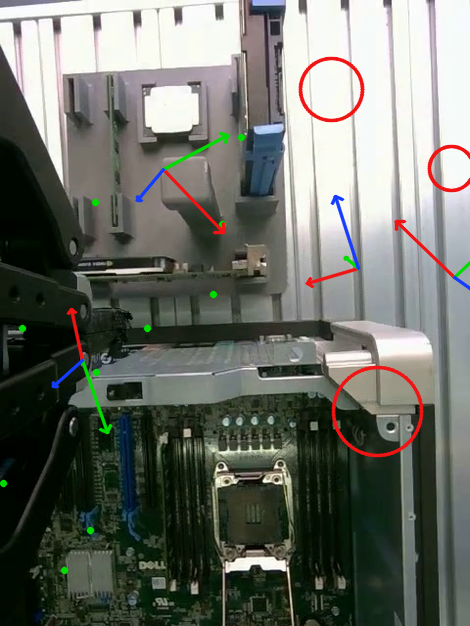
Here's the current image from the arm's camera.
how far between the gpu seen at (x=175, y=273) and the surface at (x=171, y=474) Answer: My estimate is 0.195 metres.
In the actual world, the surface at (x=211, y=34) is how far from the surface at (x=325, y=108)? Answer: ~0.132 metres
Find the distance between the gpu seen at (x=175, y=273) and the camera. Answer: Estimated at 0.297 metres.
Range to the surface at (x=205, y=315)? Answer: 0.378 metres, roughly.
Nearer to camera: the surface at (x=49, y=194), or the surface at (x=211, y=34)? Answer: The surface at (x=49, y=194), it seems.
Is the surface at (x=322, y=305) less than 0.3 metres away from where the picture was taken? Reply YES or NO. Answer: NO
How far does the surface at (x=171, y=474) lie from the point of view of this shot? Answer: About 0.362 metres.
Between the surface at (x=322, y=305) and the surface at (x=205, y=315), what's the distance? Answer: It's about 0.114 metres.
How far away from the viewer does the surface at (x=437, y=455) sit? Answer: It's about 0.371 metres away.
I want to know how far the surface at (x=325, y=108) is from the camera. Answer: The depth is 0.369 metres.
